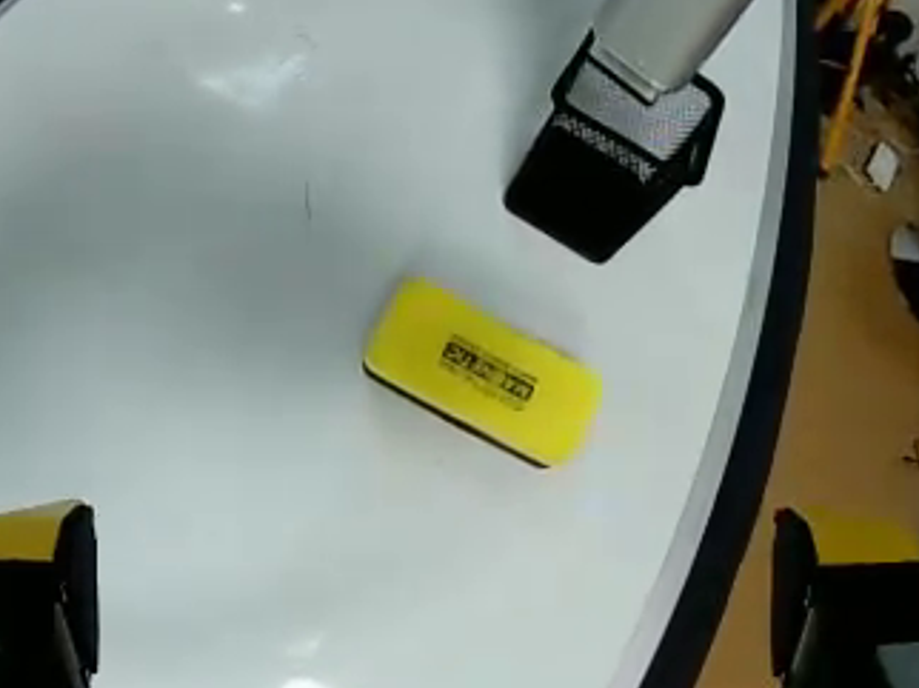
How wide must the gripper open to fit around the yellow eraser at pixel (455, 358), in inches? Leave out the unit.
2.1
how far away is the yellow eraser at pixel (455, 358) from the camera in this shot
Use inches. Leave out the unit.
10.9
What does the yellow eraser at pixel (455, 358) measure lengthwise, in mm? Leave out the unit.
109
